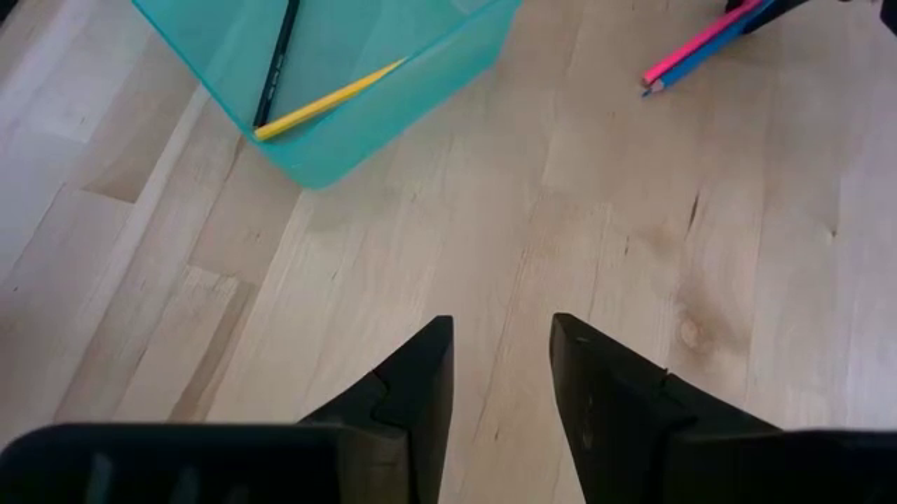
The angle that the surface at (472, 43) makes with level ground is 85°.
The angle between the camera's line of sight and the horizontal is 73°.
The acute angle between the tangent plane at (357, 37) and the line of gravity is 90°.
